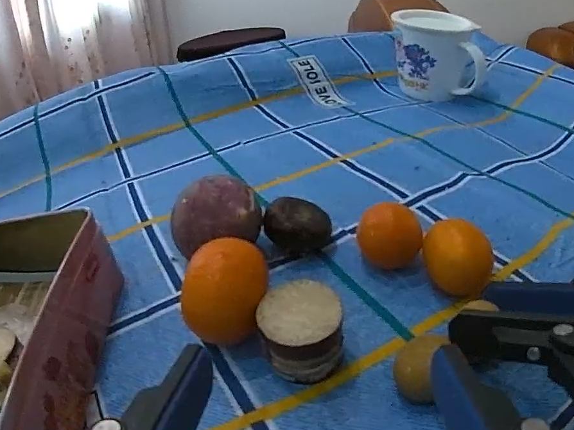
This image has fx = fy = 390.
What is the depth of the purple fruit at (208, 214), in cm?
20.2
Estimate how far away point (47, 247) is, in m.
0.196
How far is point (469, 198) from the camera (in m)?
0.247
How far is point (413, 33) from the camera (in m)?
0.366
